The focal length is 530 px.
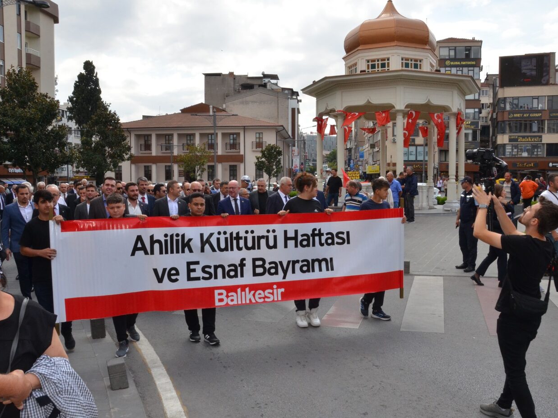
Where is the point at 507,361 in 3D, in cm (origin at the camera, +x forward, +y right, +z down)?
(401, 175, 117)

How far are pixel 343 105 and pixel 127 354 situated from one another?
21813 mm

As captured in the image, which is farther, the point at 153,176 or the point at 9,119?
the point at 153,176

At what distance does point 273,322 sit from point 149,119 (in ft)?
227

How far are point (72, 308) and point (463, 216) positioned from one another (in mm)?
7640

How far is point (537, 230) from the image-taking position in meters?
3.90

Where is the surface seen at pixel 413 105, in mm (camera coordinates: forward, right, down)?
(28305, 7251, -5587)

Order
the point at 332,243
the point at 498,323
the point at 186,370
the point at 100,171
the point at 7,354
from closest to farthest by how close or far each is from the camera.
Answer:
the point at 7,354, the point at 498,323, the point at 186,370, the point at 332,243, the point at 100,171

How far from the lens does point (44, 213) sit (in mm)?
5940

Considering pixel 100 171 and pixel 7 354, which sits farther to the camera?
pixel 100 171

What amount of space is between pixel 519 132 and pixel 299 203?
7406cm

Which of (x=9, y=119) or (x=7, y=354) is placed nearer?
(x=7, y=354)

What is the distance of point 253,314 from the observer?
7.77 meters

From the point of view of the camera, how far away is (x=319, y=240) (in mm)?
6748

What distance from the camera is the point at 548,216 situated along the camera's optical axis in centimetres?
381

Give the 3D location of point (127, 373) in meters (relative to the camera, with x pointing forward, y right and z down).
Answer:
(5.38, -1.53, 1.67)

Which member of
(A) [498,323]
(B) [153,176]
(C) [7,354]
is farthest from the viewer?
(B) [153,176]

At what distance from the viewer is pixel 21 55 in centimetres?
4327

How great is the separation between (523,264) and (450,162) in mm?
24888

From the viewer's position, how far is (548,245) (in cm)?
395

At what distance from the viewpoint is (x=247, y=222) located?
6428 mm

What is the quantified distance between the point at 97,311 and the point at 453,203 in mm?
23757

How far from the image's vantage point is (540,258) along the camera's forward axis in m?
3.88
